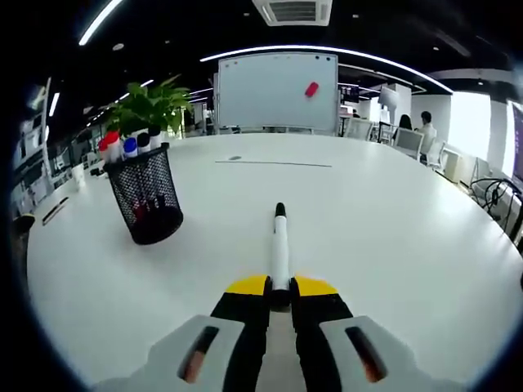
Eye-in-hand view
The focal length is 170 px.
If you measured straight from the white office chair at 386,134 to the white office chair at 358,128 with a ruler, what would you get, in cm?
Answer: Somewhere around 132.1 centimeters.
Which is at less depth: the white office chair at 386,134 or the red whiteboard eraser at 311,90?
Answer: The red whiteboard eraser is nearer.
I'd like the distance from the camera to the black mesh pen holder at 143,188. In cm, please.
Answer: The black mesh pen holder at 143,188 sits about 13.7 centimeters away.
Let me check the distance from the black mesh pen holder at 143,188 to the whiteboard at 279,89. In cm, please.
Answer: Estimated: 120.3 centimeters.
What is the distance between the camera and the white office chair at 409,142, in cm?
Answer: 179.8 centimeters.
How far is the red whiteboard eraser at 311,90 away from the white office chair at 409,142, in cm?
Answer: Somewhere around 185.9 centimeters.
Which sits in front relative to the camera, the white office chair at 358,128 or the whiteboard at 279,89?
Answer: Going with the whiteboard.
